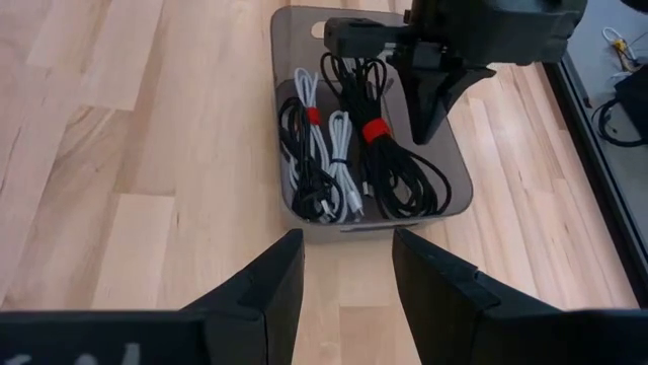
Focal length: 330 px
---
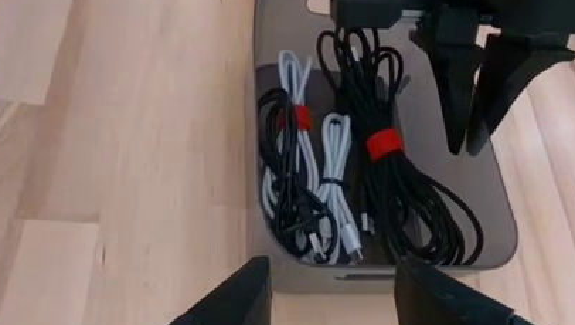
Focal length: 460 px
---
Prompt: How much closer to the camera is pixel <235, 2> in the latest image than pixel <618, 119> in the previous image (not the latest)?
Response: 160.4cm

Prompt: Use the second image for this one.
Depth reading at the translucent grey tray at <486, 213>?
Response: approx. 25.8cm

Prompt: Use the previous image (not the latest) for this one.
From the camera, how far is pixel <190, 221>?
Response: approx. 26.3cm

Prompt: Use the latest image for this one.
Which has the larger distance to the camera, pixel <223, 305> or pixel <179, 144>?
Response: pixel <179, 144>

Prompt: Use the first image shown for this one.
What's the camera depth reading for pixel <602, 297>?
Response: approx. 34.7cm

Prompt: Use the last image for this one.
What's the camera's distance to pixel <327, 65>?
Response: approx. 33.2cm

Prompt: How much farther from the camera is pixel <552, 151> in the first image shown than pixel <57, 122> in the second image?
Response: 12.2cm

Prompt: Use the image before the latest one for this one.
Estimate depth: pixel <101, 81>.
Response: approx. 29.1cm

